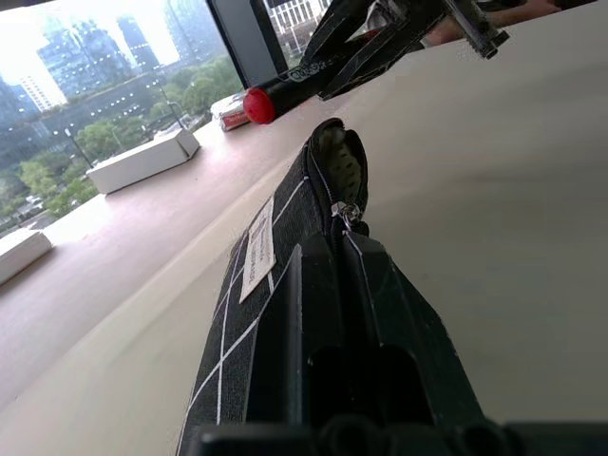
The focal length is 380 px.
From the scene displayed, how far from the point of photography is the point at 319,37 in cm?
18.8

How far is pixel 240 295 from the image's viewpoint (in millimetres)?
151

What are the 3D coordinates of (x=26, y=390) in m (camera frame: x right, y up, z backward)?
(-0.166, -0.097, -0.223)

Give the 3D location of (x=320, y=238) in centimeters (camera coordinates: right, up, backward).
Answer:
(0.4, -0.2, -8.6)

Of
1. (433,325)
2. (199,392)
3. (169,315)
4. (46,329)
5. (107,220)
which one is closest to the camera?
(433,325)

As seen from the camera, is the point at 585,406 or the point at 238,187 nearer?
the point at 585,406

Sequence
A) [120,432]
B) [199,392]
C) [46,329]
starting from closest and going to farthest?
1. [199,392]
2. [120,432]
3. [46,329]

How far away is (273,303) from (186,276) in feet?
0.685

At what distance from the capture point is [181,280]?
262 mm

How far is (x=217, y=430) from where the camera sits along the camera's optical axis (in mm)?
50

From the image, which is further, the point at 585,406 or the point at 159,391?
the point at 159,391

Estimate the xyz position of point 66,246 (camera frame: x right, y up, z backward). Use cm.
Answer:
(-27.4, -1.9, -43.4)

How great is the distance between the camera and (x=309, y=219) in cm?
12.3

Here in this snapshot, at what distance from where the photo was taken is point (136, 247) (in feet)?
1.139

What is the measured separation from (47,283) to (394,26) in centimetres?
37.2

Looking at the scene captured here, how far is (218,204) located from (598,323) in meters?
0.300

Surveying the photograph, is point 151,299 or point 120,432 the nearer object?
point 120,432

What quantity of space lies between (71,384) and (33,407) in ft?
0.073

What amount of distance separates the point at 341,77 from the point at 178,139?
40.7 centimetres

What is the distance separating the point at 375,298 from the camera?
0.222 feet

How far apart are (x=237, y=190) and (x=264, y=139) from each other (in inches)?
5.60

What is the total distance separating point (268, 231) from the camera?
0.504ft

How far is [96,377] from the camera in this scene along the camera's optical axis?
209mm
